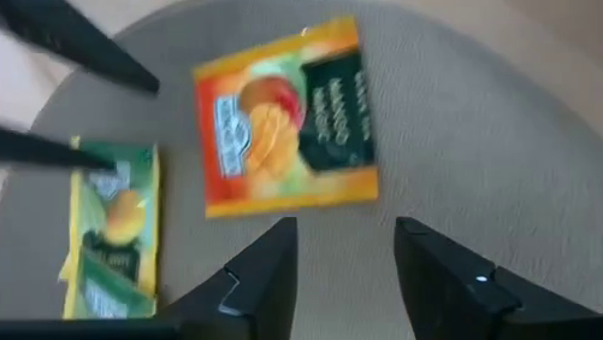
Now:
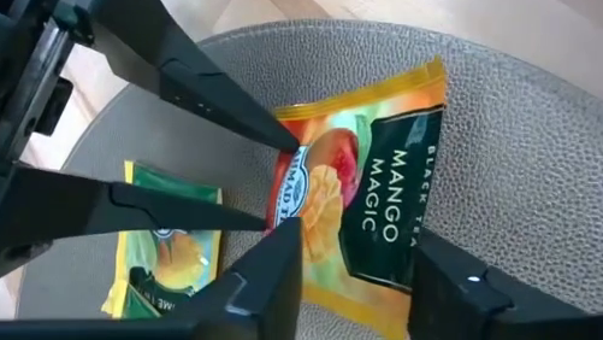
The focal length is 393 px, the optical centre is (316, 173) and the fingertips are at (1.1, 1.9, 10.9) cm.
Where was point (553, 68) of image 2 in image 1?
[446, 18]
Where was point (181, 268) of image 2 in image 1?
[127, 222]
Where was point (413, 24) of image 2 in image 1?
out of view
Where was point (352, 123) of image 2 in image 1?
[278, 70]
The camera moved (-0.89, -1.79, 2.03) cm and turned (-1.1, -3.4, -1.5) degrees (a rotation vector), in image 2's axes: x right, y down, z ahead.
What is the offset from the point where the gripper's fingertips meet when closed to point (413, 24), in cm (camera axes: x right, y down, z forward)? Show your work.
Match in image 1: out of view, so can't triangulate
Depth by eye: about 12.7 cm
Right of the camera = (x - centre x) * depth / focal length = (413 - 316) * 12.7 / 393 = 3.1 cm
Down from the camera = (y - centre y) * depth / focal length = (24 - 173) * 12.7 / 393 = -4.8 cm
From the fingertips = (right, down, depth) - fingertips = (3.1, -4.8, 12.7) - (1.1, 1.9, 10.9) = (2.0, -6.7, 1.8) cm
Between the fingers? no
